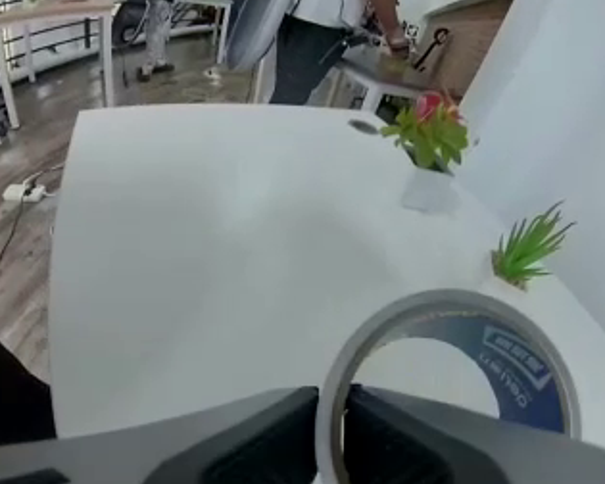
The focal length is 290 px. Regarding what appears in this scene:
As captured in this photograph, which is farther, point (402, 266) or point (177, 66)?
point (177, 66)

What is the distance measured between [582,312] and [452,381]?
0.313m

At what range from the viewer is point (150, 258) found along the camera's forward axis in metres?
0.242

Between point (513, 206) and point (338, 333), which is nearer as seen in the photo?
point (338, 333)

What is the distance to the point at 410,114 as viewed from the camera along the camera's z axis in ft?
1.111

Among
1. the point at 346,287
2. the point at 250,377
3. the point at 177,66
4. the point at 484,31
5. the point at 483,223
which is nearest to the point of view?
the point at 250,377

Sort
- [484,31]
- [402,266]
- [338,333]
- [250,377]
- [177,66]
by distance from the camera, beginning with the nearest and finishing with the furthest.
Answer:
[250,377] < [338,333] < [402,266] < [484,31] < [177,66]

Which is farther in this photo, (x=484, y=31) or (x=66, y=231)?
(x=484, y=31)

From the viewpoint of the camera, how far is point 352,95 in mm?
2792

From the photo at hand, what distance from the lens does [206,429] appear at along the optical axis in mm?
71

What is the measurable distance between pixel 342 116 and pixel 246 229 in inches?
16.12

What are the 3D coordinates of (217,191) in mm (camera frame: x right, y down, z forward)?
(-96, -57, 322)

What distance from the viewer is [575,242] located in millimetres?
493

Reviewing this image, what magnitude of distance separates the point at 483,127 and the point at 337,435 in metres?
0.977

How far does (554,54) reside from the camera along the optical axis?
555 millimetres

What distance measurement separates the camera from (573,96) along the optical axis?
0.581 meters

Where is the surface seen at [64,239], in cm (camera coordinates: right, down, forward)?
(-21.9, -0.3, 23.0)

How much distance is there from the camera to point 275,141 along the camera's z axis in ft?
1.420

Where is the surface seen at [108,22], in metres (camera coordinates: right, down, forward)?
(-1.472, -1.623, 1.676)

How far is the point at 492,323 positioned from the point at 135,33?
419.5cm

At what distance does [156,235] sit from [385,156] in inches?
15.40

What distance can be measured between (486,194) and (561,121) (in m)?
0.338

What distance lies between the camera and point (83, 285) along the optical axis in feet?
0.681
